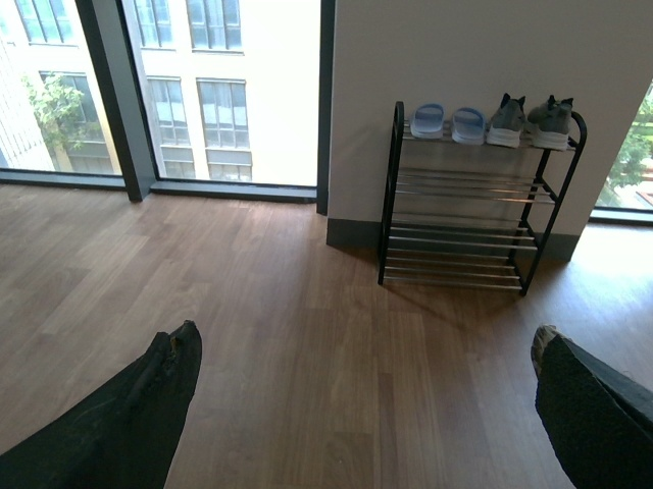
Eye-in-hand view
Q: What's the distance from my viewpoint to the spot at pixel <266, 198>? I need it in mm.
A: 1786 mm
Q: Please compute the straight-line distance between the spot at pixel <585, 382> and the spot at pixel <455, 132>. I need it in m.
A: 1.13 m
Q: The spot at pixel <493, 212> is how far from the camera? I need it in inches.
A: 54 in
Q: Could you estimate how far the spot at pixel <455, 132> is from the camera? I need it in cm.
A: 111 cm
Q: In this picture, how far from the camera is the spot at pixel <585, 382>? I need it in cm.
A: 8 cm
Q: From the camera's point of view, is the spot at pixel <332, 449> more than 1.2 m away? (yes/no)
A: no
